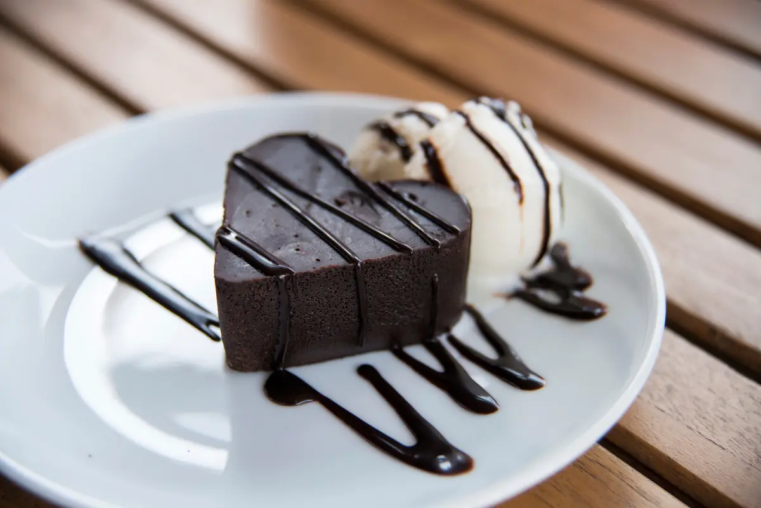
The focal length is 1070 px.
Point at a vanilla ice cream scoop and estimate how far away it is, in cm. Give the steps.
Pixel: (495, 183)
Edge pixels: (463, 104), (529, 270)
Apparent size = √((529 - 463)² + (270 - 104)²) = 179 px
Physical size ≈ 5.6 cm
Depth = focal length · physical size / apparent size = 1070 · 5.6 / 179 = 33.5 cm
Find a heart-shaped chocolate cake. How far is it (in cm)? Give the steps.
Pixel: (331, 256)
Edge pixels: (217, 252), (465, 263)
Apparent size = √((465 - 217)² + (263 - 252)²) = 248 px
Physical size ≈ 7.3 cm
Depth = focal length · physical size / apparent size = 1070 · 7.3 / 248 = 31.5 cm
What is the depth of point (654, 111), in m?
0.430
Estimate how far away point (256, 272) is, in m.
0.300
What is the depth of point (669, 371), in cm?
31.3
